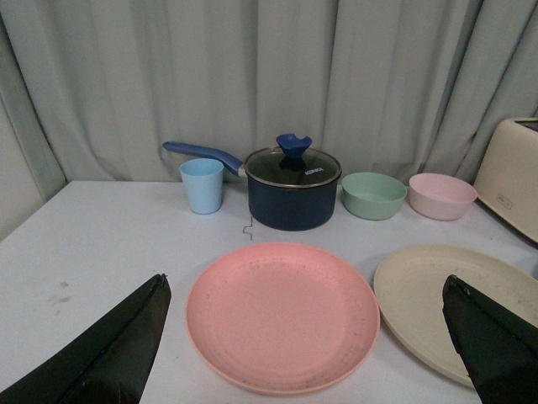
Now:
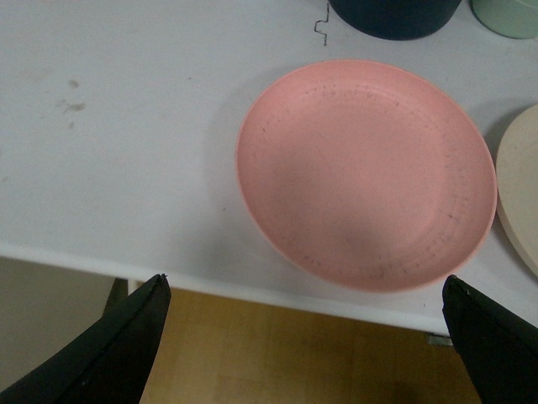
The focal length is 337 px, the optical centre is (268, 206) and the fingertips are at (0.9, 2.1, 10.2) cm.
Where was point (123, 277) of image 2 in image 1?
out of view
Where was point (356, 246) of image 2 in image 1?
[285, 367]
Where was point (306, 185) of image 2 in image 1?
[242, 329]
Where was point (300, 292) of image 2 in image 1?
out of view
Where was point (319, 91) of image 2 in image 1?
[248, 266]
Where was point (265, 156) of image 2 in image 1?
[209, 313]
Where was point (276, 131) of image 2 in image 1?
[218, 295]
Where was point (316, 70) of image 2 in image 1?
[243, 252]
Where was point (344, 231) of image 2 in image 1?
[274, 358]
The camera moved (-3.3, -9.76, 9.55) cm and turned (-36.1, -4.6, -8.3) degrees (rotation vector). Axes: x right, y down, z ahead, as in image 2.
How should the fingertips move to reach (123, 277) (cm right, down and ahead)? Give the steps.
Same point in image 1: out of view, so can't triangulate
Depth by eye ≈ 26.6 cm
Right of the camera ≈ -11.6 cm
Down from the camera ≈ 5.6 cm
From the fingertips = (right, down, depth) - fingertips = (-11.6, 5.6, 26.6) - (0.9, 2.1, 10.2) = (-12.5, 3.5, 16.4) cm
If I closed now, would that point be between the fingertips? no
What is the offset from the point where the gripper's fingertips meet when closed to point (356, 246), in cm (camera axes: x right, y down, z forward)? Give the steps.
Same point in image 1: (285, 367)
Lens distortion: small
Without the rotation = (285, 367) rotated by (36.1, 4.6, 8.3) degrees = (304, 147)
Parallax in y = 147 - 246 = -99 px
Pixels from centre = 147 - 206 = -59 px
Depth = (focal length × move down - pixels from centre × move ahead) / parallax = (337 × (-9.76) - (-59) × 9.55) / (-99) = (-3289.12 - (-563.45)) / (-99) = -2725.67 / (-99) = 27.5 cm
Right of the camera = (x - centre x) × depth / focal length = (356 - 268) × 27.5 / 337 = 7.2 cm
Down from the camera = (y - centre y) × depth / focal length = (246 - 206) × 27.5 / 337 = 3.3 cm
From the fingertips = (right, down, depth) - fingertips = (7.2, 3.3, 27.5) - (0.9, 2.1, 10.2) = (6.3, 1.2, 17.3) cm
If I closed now, would that point be between the fingertips? no
